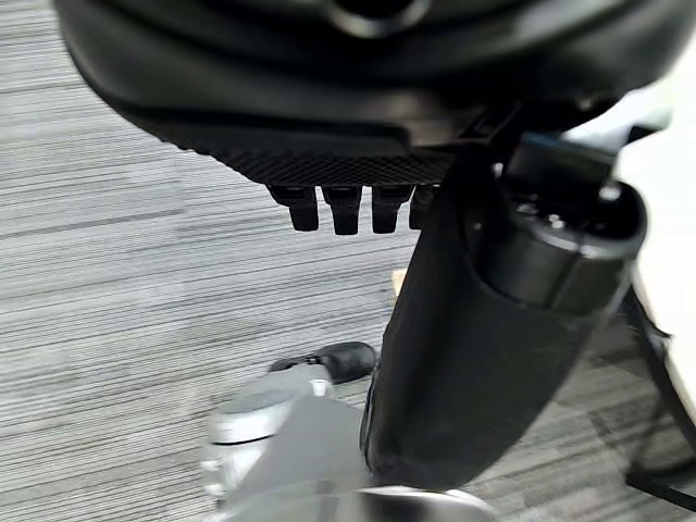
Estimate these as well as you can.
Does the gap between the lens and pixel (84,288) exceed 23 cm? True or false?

true

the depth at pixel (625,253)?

3.9 cm

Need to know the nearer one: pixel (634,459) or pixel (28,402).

pixel (28,402)

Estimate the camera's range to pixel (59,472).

51.2 cm

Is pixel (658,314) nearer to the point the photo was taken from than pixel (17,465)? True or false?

true

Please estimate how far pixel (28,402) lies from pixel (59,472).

12.3 cm

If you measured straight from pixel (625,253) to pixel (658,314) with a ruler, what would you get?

35.0 cm

